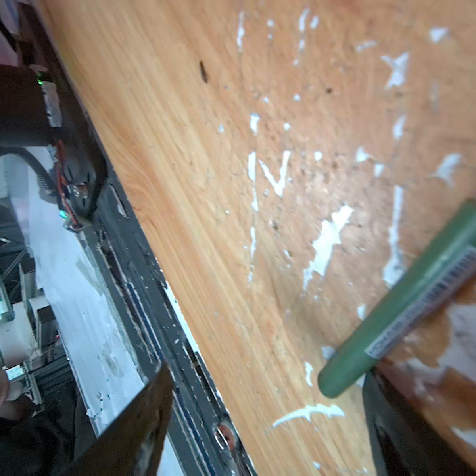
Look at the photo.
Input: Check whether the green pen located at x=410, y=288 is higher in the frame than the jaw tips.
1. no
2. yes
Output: 2
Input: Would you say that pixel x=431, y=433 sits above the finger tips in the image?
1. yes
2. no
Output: 2
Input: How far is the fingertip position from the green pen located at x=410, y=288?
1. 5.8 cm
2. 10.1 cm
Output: 1
